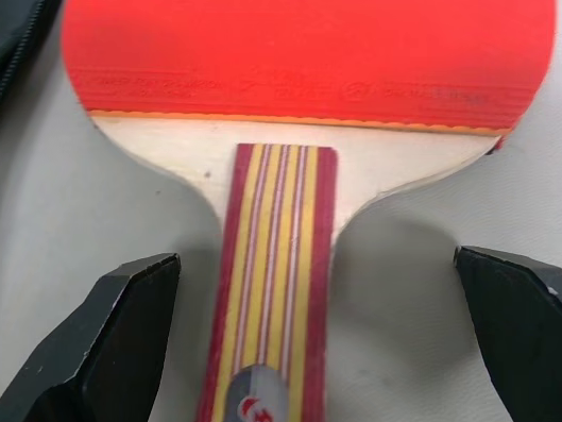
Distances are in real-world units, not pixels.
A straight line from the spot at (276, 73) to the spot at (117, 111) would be 4.3 cm long.
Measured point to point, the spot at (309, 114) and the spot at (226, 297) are 5.0 cm apart.
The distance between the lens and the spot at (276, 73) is 11.1 cm.
